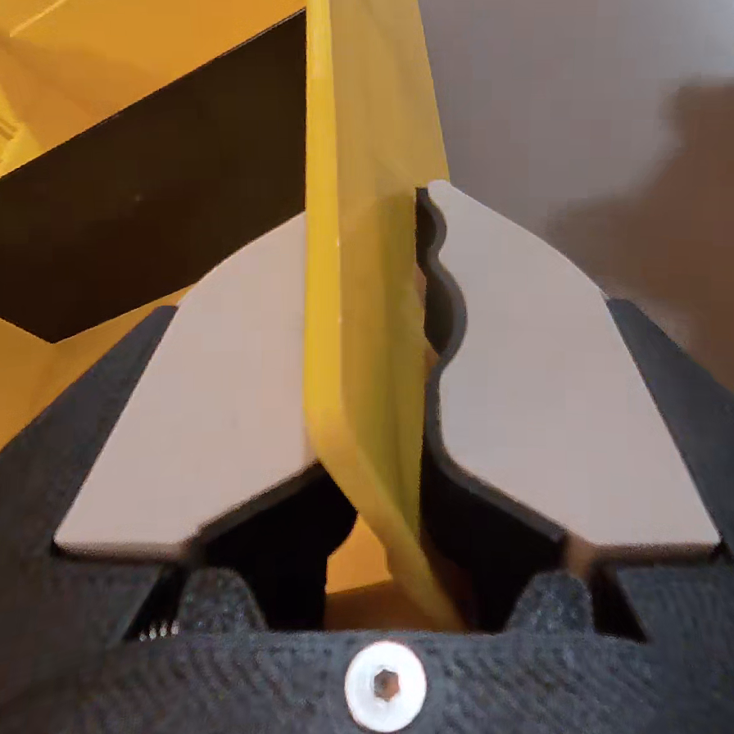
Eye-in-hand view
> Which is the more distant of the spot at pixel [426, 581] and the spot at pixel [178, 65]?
the spot at pixel [178, 65]
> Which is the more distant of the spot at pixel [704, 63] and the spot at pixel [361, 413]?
the spot at pixel [704, 63]
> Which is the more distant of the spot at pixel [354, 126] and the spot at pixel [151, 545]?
the spot at pixel [354, 126]
